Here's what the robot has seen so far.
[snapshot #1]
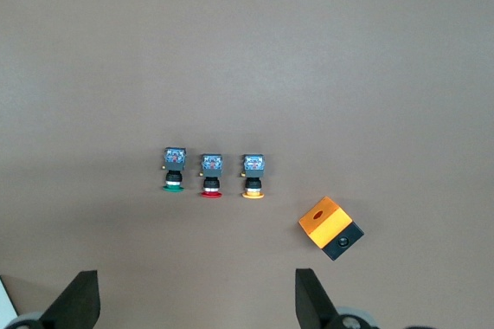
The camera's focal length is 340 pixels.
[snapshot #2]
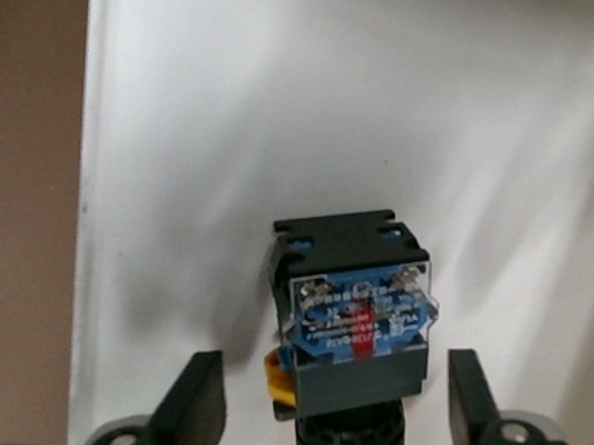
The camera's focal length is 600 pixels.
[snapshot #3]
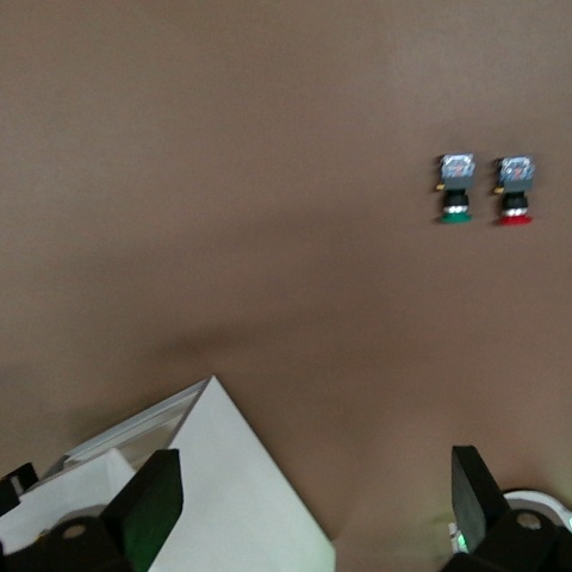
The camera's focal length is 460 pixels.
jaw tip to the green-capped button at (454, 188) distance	0.431 m
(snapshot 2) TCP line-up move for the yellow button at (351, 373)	Right: 0.005 m / up: 0.006 m
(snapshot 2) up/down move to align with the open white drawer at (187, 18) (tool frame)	Up: 0.095 m
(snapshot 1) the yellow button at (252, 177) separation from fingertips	0.440 m
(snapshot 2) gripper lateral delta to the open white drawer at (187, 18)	Left: 0.033 m
